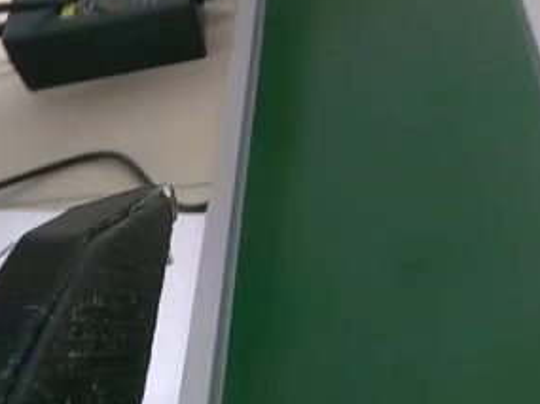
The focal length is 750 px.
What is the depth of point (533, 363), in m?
0.142
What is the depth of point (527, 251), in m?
0.162
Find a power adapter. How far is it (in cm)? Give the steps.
Pixel: (137, 21)
Endpoints: (2, 42), (196, 3)
Apparent size = √((196 − 2)² + (42 − 3)²) = 198 px
Actual size ≈ 9.1 cm
Depth = focal length × actual size / apparent size = 750 × 9.1 / 198 = 34.5 cm
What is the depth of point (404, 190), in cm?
17.8
